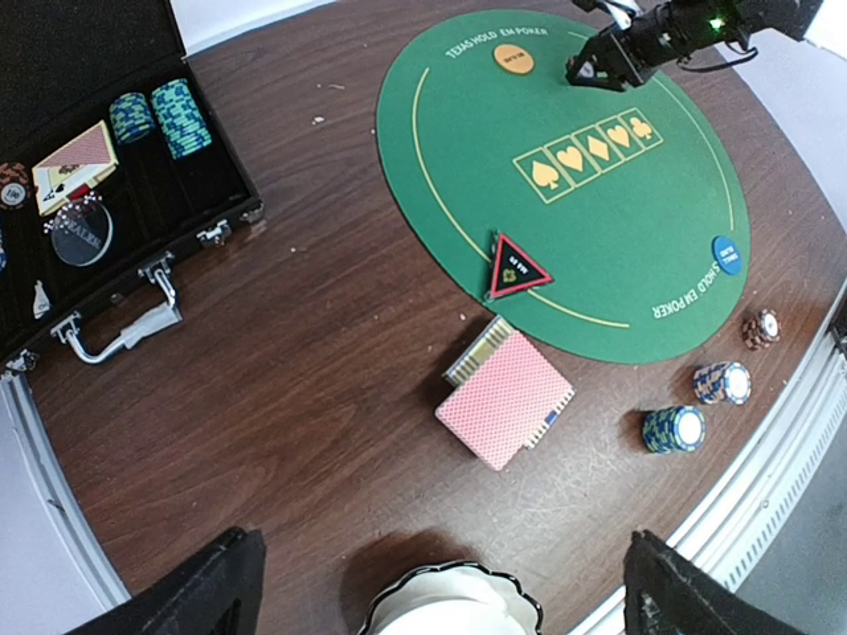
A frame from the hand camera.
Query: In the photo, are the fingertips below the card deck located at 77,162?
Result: yes
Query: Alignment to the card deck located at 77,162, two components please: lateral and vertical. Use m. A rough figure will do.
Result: left: 0.34, up: 0.11
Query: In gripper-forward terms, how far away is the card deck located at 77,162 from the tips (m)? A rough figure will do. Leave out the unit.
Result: 0.28
